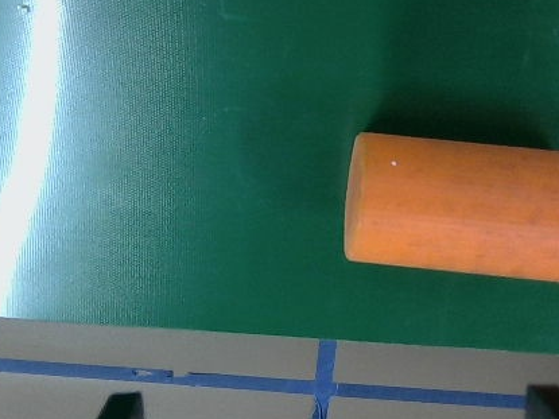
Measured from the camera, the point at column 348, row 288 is 25.7 centimetres away.
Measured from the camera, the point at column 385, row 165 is 20.7 centimetres away.
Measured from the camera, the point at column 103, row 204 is 24.6 centimetres away.
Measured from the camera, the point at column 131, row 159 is 23.8 centimetres away.
